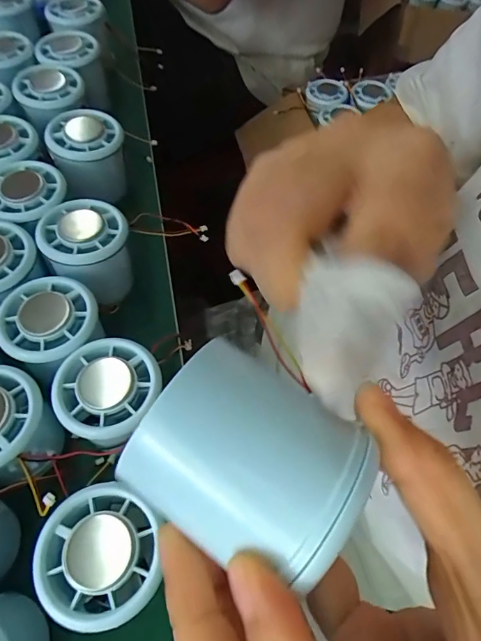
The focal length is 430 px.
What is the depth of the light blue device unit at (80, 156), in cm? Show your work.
Opposite edges: (86, 109), (86, 198)
True size ≈ 7.3 cm
Size in pixels = 198 - 109 = 89 px
Depth = focal length × true size / size in pixels = 430 × 7.3 / 89 = 35.3 cm
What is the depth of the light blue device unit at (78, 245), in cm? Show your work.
Opposite edges: (98, 200), (99, 304)
True size ≈ 7.3 cm
Size in pixels = √((99 - 98)² + (304 - 200)²) = 104 px
Depth = focal length × true size / size in pixels = 430 × 7.3 / 104 = 30.2 cm
